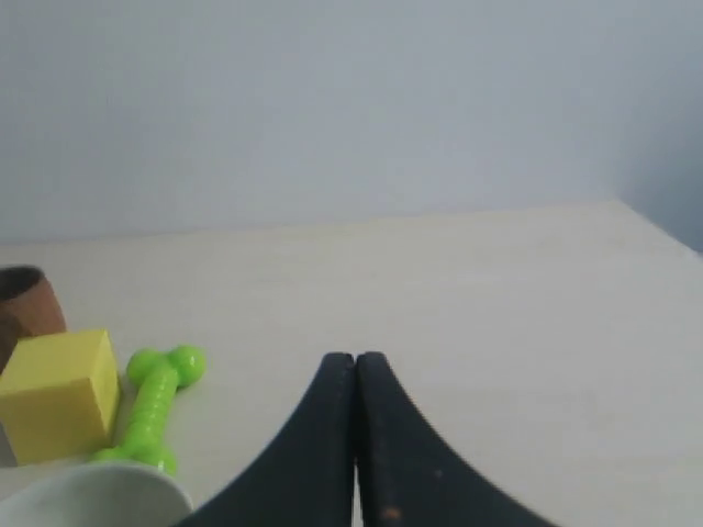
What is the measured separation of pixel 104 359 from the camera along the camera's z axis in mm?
392

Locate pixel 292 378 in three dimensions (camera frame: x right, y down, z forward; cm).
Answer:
(-4.6, 10.9, 43.3)

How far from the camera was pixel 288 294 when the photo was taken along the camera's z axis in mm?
543

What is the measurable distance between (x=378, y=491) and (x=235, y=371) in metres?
0.393

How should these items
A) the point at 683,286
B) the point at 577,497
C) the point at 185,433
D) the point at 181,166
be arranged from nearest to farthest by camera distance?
the point at 577,497
the point at 185,433
the point at 683,286
the point at 181,166

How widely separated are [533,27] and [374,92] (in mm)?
191

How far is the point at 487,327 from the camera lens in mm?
484

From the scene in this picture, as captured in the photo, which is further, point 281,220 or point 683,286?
point 281,220

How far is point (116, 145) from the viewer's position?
2.068 feet

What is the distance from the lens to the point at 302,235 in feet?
2.176

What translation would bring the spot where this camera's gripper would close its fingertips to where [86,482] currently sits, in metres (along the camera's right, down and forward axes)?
(-0.140, 0.093, 0.168)

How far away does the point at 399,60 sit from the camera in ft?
2.021

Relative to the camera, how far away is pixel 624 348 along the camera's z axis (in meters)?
0.452

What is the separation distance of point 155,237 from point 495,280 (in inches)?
16.08

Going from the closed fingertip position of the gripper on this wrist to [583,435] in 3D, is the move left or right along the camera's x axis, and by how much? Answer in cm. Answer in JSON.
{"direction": "right", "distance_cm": 15.8}

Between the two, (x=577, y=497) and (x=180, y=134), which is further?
(x=180, y=134)

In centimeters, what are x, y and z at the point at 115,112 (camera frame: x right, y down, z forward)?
(-26.3, -14.6, 61.3)

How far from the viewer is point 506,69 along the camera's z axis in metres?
0.633

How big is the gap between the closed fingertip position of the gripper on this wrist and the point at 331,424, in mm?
35

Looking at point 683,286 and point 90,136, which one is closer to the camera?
point 683,286

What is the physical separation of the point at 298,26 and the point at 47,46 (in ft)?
0.865

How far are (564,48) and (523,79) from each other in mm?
54

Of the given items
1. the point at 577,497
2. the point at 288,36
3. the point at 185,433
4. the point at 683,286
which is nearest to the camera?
the point at 577,497

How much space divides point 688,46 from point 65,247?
0.774m

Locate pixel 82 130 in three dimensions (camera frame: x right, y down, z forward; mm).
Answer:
(-302, -127, 619)

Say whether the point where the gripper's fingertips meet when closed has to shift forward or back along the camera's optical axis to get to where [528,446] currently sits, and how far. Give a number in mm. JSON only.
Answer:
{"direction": "forward", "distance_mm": 245}

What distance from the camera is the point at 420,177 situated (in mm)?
685
